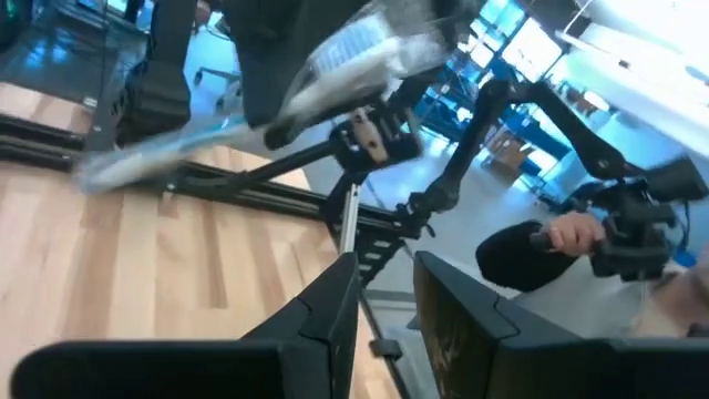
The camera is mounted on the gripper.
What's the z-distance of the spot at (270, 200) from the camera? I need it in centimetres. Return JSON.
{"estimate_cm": 68.1}

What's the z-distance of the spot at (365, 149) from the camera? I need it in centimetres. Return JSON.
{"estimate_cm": 24.6}

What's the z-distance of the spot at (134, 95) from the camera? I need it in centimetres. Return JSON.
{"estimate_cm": 44.8}

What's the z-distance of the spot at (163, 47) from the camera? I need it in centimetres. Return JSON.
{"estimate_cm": 45.3}

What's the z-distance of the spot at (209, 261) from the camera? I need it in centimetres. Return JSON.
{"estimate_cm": 51.2}

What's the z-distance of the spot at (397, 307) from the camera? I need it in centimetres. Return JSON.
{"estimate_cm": 217.0}

